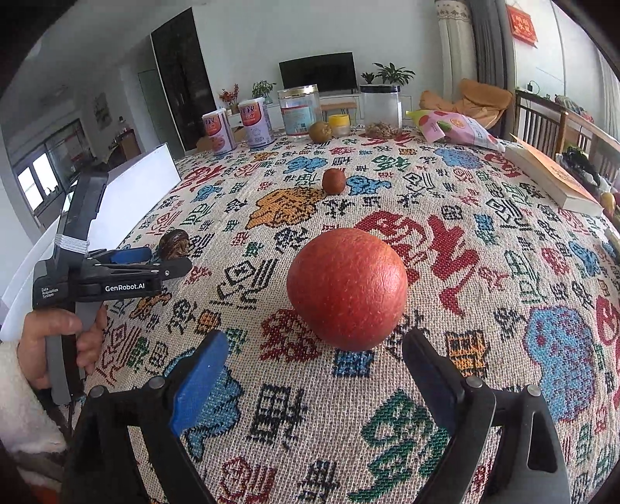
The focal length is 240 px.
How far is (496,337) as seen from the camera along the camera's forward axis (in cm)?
12.3

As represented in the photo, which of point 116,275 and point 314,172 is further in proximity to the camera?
point 314,172

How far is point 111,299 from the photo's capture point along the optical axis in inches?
5.19

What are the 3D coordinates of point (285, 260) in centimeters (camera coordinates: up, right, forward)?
(0.6, -2.5, 21.1)

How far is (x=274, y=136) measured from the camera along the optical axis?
51.8 centimetres

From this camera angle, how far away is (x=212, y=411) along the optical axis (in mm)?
122

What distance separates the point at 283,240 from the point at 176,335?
134mm

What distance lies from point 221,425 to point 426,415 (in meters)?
0.121

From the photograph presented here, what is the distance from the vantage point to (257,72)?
2190mm

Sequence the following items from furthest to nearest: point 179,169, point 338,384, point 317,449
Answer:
point 179,169, point 338,384, point 317,449

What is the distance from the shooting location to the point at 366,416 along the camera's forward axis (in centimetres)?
11.1

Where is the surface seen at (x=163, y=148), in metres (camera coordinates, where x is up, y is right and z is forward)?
(0.249, -0.318, 0.385)

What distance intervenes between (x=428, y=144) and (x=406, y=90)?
8.355 ft

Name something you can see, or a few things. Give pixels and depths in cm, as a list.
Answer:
- small brown round fruit (334, 180): 26.4 cm
- red apple (347, 289): 11.0 cm

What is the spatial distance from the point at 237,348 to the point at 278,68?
318.0cm

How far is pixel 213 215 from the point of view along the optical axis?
0.299m

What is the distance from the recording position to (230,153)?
522 mm

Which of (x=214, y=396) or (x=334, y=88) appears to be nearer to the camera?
(x=214, y=396)
